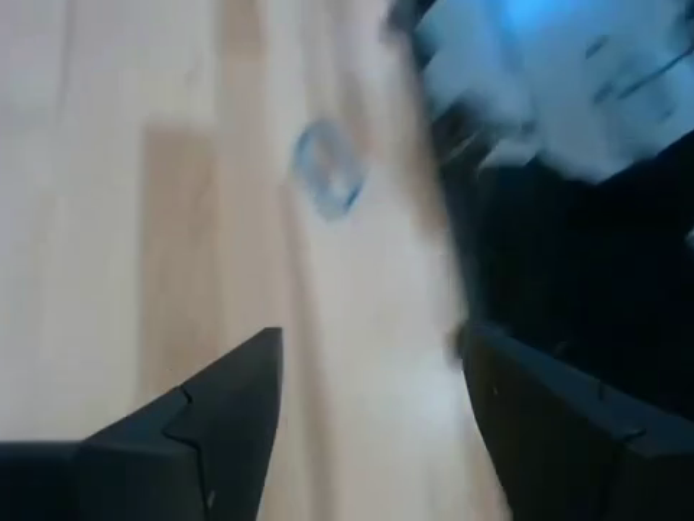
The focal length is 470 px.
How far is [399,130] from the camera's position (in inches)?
15.77

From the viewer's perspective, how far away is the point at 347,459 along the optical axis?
0.900ft

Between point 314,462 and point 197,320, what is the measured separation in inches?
4.09

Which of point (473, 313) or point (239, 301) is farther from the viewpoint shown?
point (473, 313)

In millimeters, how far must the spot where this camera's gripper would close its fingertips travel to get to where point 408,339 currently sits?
223

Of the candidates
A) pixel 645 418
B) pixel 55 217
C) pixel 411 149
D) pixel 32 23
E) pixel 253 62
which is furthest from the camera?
pixel 411 149

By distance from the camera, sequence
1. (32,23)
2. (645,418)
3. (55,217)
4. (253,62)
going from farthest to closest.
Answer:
1. (253,62)
2. (32,23)
3. (55,217)
4. (645,418)

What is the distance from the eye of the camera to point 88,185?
254 mm

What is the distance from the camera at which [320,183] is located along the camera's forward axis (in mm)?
337

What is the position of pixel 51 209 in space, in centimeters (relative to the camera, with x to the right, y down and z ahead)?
(-15.5, -2.7, 23.9)

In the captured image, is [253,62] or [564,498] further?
[253,62]

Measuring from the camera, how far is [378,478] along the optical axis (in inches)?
11.00

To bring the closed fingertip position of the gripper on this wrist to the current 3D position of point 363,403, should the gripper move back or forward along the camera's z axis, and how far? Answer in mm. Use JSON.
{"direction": "forward", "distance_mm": 183}

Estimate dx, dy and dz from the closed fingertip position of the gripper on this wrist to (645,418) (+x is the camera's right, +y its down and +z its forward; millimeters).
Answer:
(33, 2, -45)

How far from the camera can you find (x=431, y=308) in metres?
0.348

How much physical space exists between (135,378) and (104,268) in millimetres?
60

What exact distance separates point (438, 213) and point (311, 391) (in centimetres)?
18.8

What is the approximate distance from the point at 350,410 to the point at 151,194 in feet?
0.575

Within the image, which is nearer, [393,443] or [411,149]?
[393,443]

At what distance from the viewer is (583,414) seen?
0.215ft

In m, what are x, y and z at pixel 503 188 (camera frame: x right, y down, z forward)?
(0.128, -0.058, 0.385)

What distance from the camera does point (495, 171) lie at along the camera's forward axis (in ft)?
1.254

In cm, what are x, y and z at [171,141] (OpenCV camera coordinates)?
(-10.9, -7.4, 28.9)

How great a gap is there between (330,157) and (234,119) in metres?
0.074

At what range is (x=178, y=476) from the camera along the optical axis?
0.050 m

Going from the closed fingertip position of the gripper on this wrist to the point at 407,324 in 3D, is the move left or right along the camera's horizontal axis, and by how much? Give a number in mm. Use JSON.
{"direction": "right", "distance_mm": 34}

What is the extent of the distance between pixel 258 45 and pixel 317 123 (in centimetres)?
7.4
